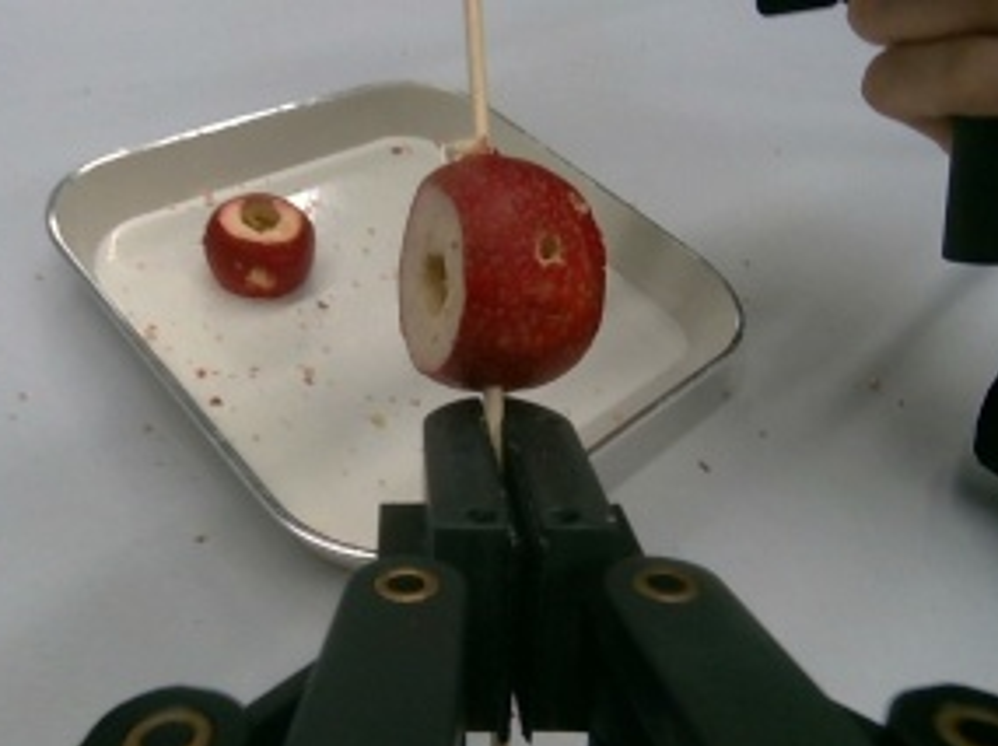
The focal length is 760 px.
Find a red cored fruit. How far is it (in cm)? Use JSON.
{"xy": [260, 232], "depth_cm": 19.8}
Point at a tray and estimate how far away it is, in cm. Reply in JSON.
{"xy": [285, 373], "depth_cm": 19.1}
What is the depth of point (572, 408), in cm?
19.9
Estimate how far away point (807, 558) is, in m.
0.183
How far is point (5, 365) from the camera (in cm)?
18.3
